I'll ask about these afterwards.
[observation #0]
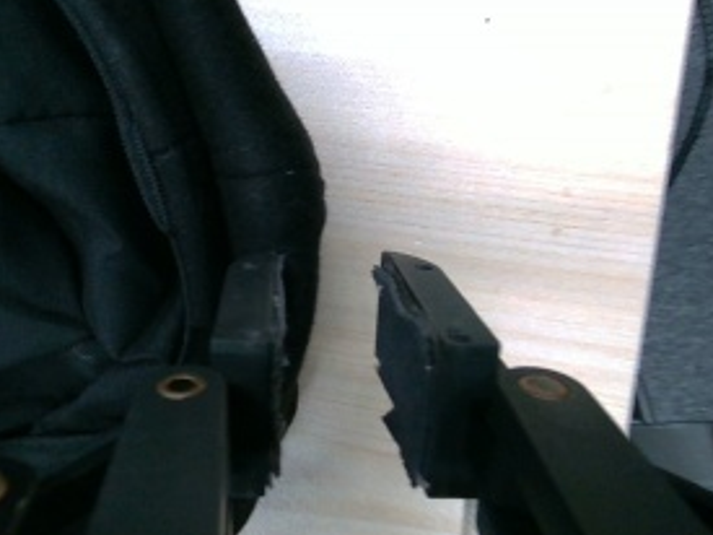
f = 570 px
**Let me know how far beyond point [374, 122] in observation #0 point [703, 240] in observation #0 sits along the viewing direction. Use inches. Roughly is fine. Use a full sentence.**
The depth of point [703, 240] in observation #0 minus the depth of point [374, 122] in observation #0 comes out to 30 inches.

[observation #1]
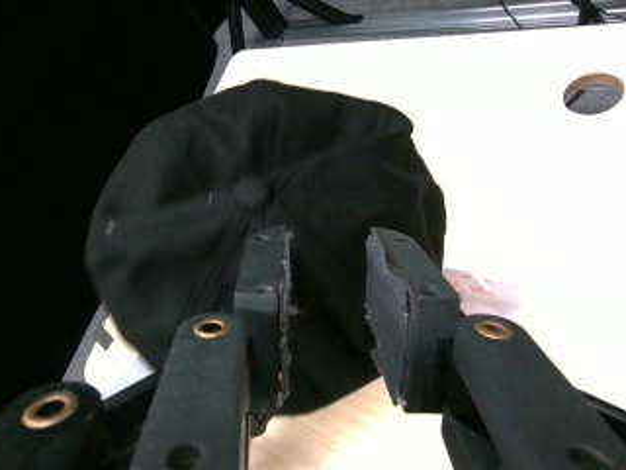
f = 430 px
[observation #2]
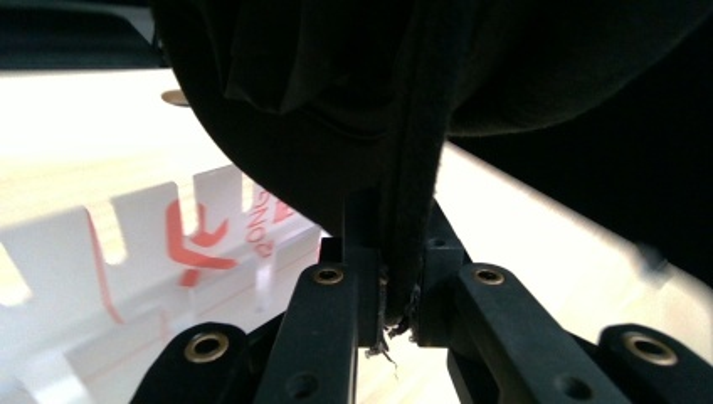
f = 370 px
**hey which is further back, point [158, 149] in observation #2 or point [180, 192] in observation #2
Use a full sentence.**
Seen from the camera, of point [158, 149] in observation #2 and point [180, 192] in observation #2 the further one is point [158, 149] in observation #2.

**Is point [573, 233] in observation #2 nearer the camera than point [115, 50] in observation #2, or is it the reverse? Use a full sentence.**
Between point [573, 233] in observation #2 and point [115, 50] in observation #2, the one closer to the camera is point [573, 233] in observation #2.

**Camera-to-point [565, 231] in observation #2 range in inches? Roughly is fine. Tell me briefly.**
Point [565, 231] in observation #2 is at a depth of 15 inches.

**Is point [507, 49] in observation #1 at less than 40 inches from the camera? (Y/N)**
Y

